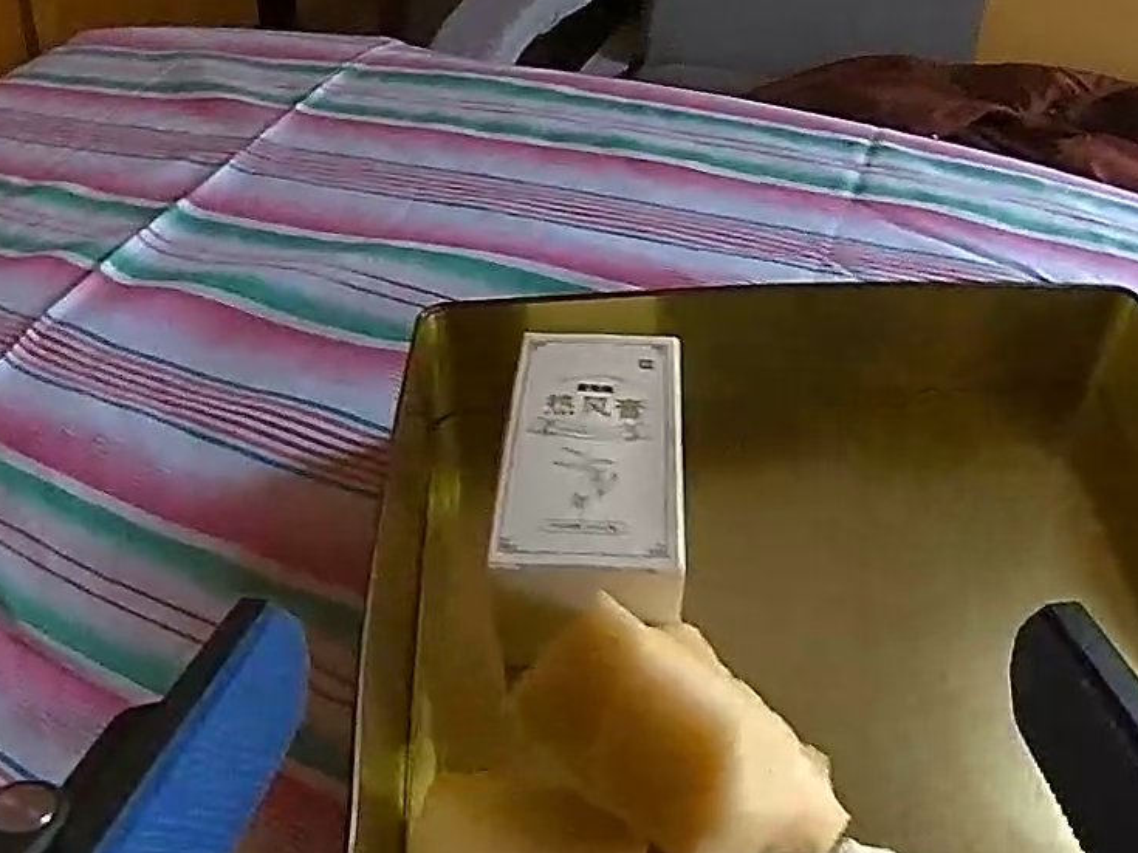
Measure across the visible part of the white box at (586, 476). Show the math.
True size: about 5.2 cm
Opposite edges: (498, 473), (683, 480)
Apparent size = sqrt((683 - 498)^2 + (480 - 473)^2) = 185 px
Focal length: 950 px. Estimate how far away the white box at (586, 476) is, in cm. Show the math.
Distance from the camera = focal length * true size / apparent size = 950 * 5.2 / 185 = 26.7 cm
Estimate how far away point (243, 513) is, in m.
0.308
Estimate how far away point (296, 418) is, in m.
0.344
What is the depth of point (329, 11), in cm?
120.9
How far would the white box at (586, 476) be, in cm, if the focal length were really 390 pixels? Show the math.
Distance from the camera = focal length * true size / apparent size = 390 * 5.2 / 185 = 11.0 cm
